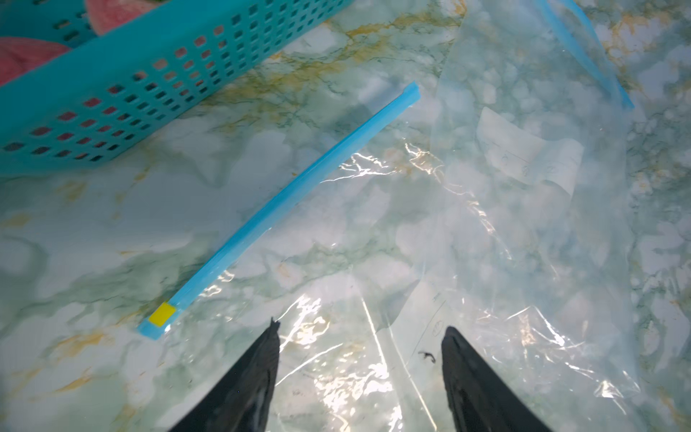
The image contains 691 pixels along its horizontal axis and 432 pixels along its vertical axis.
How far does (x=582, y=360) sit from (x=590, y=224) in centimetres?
13.9

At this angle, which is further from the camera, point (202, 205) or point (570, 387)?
point (570, 387)

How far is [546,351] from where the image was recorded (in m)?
0.246

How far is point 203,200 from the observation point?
181 millimetres

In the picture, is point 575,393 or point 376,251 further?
point 575,393

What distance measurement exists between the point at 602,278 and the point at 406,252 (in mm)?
244

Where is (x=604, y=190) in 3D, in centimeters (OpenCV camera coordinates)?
(29.4, -1.4, 28.7)

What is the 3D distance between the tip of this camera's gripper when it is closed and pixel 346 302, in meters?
0.109

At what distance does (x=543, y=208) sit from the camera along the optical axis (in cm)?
26.1

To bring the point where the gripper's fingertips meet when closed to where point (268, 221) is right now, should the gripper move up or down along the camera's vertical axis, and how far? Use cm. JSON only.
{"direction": "up", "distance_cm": 3.7}

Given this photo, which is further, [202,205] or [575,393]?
[575,393]

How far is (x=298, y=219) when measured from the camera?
197mm

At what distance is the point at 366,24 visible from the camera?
22.8 cm

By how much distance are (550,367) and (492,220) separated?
0.153 m

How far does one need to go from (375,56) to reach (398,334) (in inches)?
9.33

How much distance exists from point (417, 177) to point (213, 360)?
0.212 metres

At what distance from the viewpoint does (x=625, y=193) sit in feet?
0.970

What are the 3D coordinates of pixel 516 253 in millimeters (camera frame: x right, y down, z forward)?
(162, 49, 247)

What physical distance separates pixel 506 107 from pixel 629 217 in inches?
8.20

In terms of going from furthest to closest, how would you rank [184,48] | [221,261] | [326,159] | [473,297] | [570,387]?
[570,387] → [473,297] → [326,159] → [221,261] → [184,48]

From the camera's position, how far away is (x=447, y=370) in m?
0.089

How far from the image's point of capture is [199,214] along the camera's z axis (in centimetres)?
18.0

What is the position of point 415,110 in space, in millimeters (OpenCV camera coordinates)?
(56, -83, 232)

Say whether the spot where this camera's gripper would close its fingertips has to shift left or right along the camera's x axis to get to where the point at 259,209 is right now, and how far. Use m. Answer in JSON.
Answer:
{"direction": "left", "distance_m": 0.076}

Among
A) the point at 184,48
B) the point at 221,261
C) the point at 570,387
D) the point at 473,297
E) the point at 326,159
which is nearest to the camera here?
the point at 184,48

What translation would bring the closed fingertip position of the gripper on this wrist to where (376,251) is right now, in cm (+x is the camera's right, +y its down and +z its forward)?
(1.7, -1.1, 11.5)

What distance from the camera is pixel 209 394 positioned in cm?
6.2
